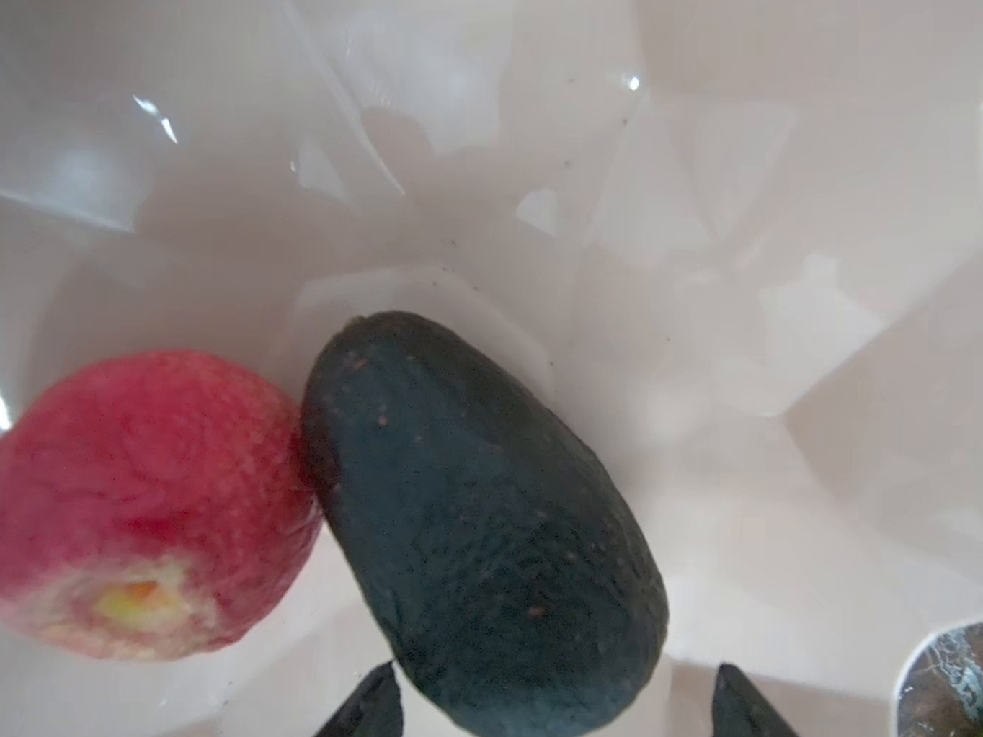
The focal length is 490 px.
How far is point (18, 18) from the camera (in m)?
0.075
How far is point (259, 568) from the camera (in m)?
0.089
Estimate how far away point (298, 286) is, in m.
0.113
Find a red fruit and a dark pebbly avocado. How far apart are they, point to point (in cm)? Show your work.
Red fruit: pixel (143, 511), depth ≈ 7.8 cm
Dark pebbly avocado: pixel (479, 514), depth ≈ 8.3 cm
Offset in the image plane ≈ 5.4 cm
Depth offset = 8.3 − 7.8 = 0.5 cm
Total distance = √(offset in the image plane² + depth offset²) = √(5.4² + 0.5²) = 5.4 cm
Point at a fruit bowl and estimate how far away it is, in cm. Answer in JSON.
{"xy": [676, 186], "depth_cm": 9.4}
